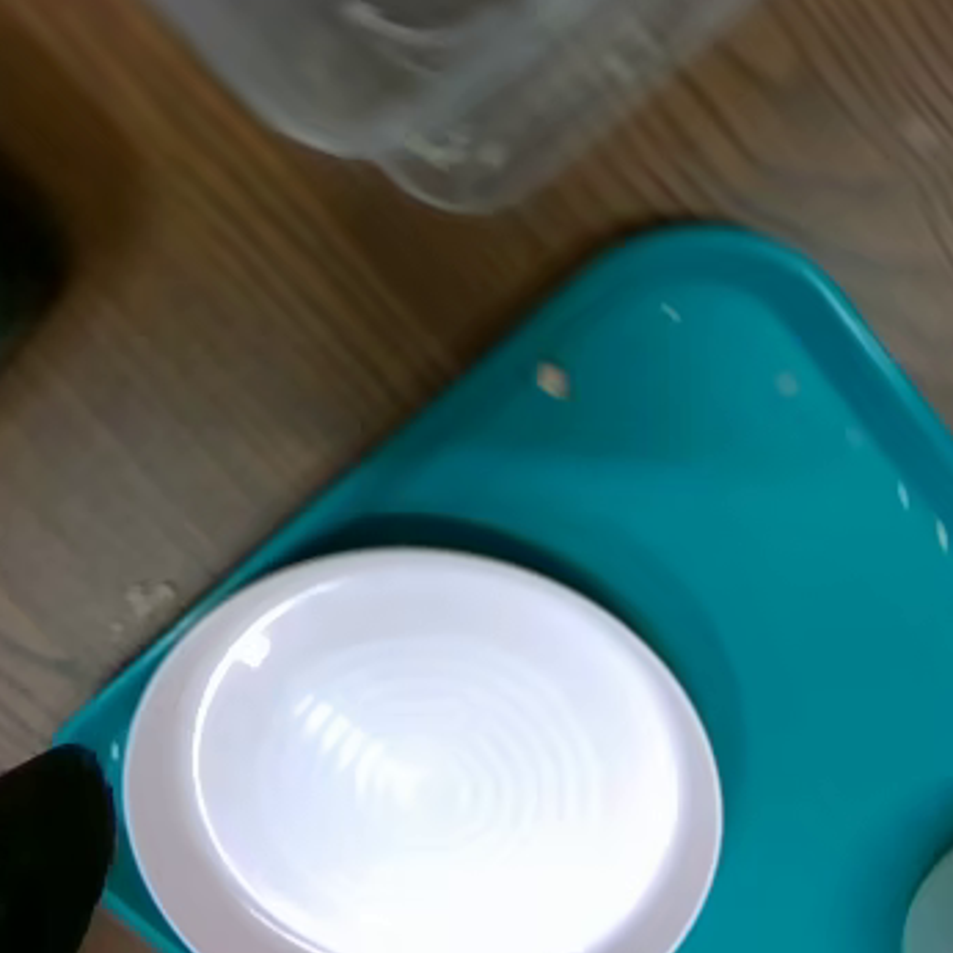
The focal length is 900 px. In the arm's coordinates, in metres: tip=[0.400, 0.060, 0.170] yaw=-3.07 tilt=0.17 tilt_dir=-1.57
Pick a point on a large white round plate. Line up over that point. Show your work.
Large white round plate: pixel (422, 786)
Going straight down, the gripper lands at: (530, 431)
Gap right in the image ≈ -0.034 m
Gap up in the image ≈ -0.119 m
Image right, in the arm's axes = (cos(yaw), sin(yaw)) = (cos(-3.07), sin(-3.07)) = (-0.997, -0.072)
Image up, in the arm's axes = (-sin(yaw), cos(yaw)) = (0.072, -0.997)
Move = gap right * image right + gap up * image up = -0.034 * (-0.997, -0.072) + (-0.119) * (0.072, -0.997) = (0.025, 0.121) m
Target = tip + move = (0.400, 0.060) + (0.025, 0.121) = (0.425, 0.181) m
Length of the move = sqrt(0.025^2 + 0.121^2) = 0.124 m
Lined up already (within 0.02 m)? 0.124 >= 0.02, so no
